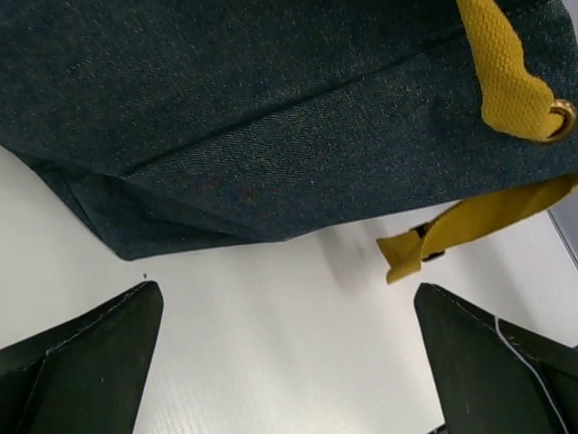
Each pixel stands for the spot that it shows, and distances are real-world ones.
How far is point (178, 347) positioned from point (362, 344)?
18.8cm

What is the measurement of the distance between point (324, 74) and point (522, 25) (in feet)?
0.323

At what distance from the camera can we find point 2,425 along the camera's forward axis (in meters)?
0.069

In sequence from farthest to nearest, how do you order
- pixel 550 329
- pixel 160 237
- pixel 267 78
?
pixel 550 329 → pixel 160 237 → pixel 267 78

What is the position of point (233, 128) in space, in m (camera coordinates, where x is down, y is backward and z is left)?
(-0.053, -0.271, 0.034)

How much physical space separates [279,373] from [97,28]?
29.9cm

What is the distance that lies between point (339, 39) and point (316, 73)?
22 millimetres

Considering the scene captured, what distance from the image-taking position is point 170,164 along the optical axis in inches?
11.59

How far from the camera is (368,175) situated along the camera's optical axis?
296mm

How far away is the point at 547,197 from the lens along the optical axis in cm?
29.0

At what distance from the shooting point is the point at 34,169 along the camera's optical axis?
359 millimetres

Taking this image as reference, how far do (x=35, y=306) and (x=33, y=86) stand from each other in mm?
162

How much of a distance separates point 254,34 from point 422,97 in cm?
10.0

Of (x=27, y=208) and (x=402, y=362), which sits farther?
(x=402, y=362)

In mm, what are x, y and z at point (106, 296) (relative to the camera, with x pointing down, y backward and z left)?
(64, -351, 147)

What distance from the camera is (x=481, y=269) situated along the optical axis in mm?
574

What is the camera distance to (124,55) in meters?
0.247

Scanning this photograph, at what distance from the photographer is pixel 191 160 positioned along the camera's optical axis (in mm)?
290

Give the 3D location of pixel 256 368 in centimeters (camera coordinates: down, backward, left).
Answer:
(13.4, -38.1, 2.8)

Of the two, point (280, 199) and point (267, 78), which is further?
point (280, 199)

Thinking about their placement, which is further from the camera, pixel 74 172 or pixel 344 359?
pixel 344 359

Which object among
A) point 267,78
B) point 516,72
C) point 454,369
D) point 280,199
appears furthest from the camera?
point 280,199

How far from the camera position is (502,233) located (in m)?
0.629
